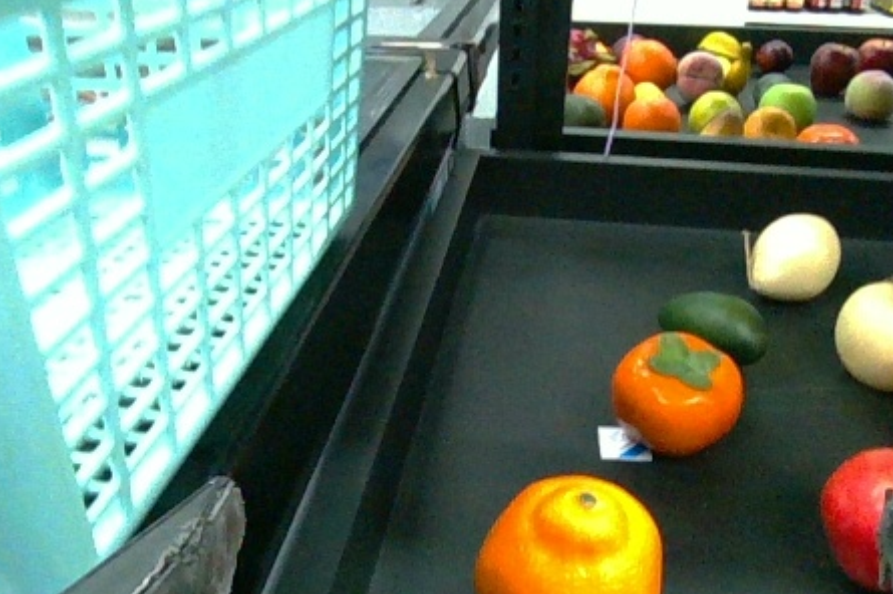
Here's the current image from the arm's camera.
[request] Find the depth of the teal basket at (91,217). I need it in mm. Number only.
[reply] 213
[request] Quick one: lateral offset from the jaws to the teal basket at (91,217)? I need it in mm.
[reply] left 115
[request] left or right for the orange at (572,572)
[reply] right
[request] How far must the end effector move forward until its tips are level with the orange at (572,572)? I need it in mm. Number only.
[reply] 216
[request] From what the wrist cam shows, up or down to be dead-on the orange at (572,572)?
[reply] down
